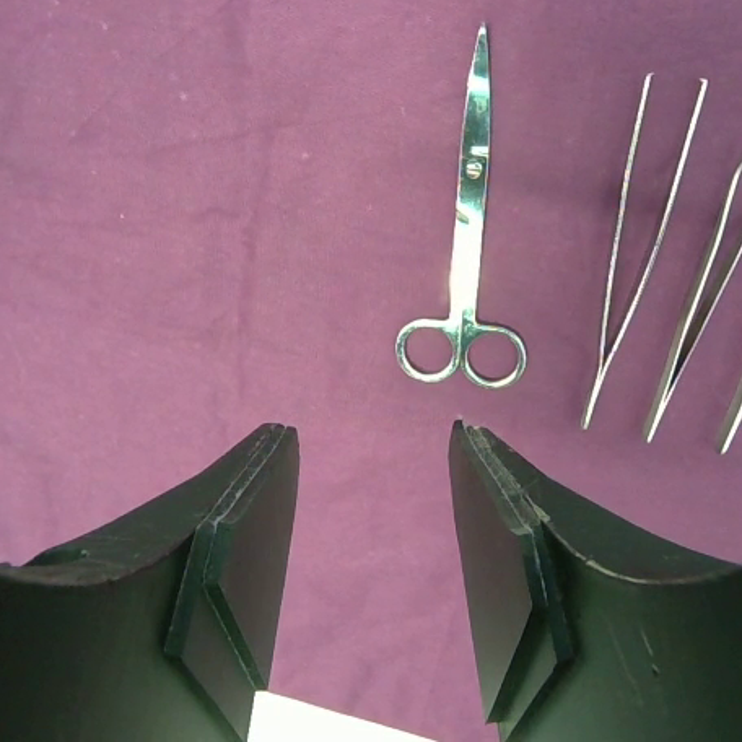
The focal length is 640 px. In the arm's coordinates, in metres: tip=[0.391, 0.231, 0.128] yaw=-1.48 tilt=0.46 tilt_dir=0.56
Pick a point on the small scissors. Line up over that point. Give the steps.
Small scissors: pixel (459, 326)
Going straight down, the gripper lands at: (431, 270)
Error right in the image ≈ 0.012 m
Error up in the image ≈ -0.022 m
Image right, in the arm's axes = (cos(yaw), sin(yaw)) = (cos(-1.48), sin(-1.48)) = (0.091, -0.996)
Image up, in the arm's axes = (-sin(yaw), cos(yaw)) = (0.996, 0.091)
Move = error right × image right + error up × image up = 0.012 × (0.091, -0.996) + (-0.022) × (0.996, 0.091) = (-0.021, -0.014) m
Target = tip + move = (0.391, 0.231) + (-0.021, -0.014) = (0.370, 0.217) m
Distance to move = √((-0.021)² + (-0.014)²) = 0.025 m
Lined up before moving (within 0.02 m)? 0.025 ≥ 0.02, so no
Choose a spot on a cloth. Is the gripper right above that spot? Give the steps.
Cloth: pixel (155, 187)
Going straight down, the gripper lands at: (431, 270)
Error right in the image ≈ -0.114 m
Error up in the image ≈ 0.026 m
Image right, in the arm's axes = (cos(yaw), sin(yaw)) = (cos(-1.48), sin(-1.48)) = (0.091, -0.996)
Image up, in the arm's axes = (-sin(yaw), cos(yaw)) = (0.996, 0.091)
Move = error right × image right + error up × image up = -0.114 × (0.091, -0.996) + 0.026 × (0.996, 0.091) = (0.016, 0.116) m
Target = tip + move = (0.391, 0.231) + (0.016, 0.116) = (0.407, 0.347) m
Distance to move = √(0.016² + 0.116²) = 0.117 m
Lined up (within 0.02 m)? 0.117 ≥ 0.02, so no
